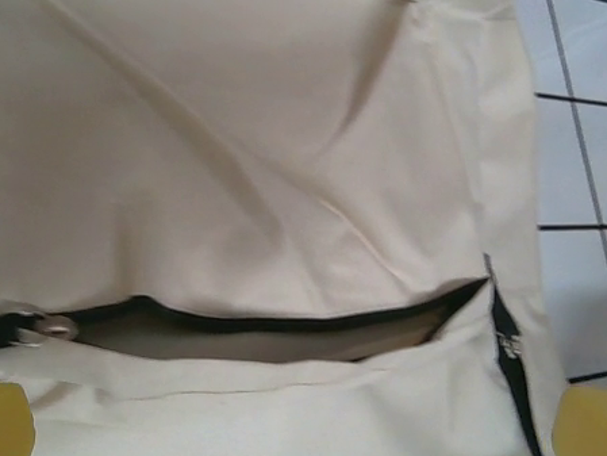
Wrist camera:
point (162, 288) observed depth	18.4 cm
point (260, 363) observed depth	19.0 cm
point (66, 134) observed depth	18.1 cm
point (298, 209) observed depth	21.6 cm
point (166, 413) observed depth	19.0 cm
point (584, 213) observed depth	38.9 cm
